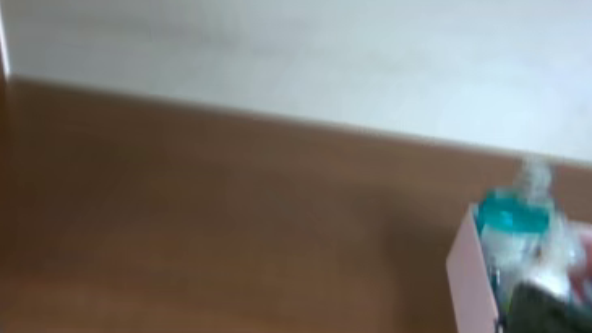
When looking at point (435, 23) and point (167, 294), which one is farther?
point (435, 23)

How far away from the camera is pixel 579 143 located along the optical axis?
90.2 centimetres

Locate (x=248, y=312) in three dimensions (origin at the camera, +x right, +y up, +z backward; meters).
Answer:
(-0.051, -0.155, -0.571)

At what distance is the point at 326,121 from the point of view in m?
0.910

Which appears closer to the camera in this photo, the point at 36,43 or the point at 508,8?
the point at 508,8

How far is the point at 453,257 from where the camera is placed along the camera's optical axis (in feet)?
2.165

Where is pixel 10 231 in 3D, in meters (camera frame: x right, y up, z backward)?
(-0.340, -0.078, -0.607)

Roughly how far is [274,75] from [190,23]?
0.161m

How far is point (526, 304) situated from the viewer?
0.093 metres

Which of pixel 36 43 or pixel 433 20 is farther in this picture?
pixel 36 43

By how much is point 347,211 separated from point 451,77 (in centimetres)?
29.2

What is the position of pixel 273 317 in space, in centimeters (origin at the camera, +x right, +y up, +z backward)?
(-2.6, -15.9, -57.3)

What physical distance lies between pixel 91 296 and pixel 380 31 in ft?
1.808

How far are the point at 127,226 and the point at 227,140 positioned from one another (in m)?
0.239

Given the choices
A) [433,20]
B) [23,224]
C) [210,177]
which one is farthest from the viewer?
[433,20]

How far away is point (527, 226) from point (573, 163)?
1.372 ft

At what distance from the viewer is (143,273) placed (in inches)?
23.24

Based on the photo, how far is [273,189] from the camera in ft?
2.445

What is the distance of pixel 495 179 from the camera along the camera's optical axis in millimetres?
844

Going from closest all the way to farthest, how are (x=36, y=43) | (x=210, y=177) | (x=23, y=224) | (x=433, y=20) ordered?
(x=23, y=224) → (x=210, y=177) → (x=433, y=20) → (x=36, y=43)

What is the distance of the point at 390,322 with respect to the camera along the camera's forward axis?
0.592m

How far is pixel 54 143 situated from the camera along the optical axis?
0.754m

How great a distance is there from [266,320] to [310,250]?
0.119 metres
